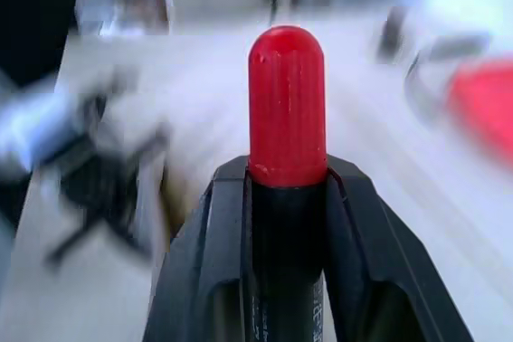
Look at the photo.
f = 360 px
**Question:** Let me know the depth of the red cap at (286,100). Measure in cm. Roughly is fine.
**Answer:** ~8 cm.

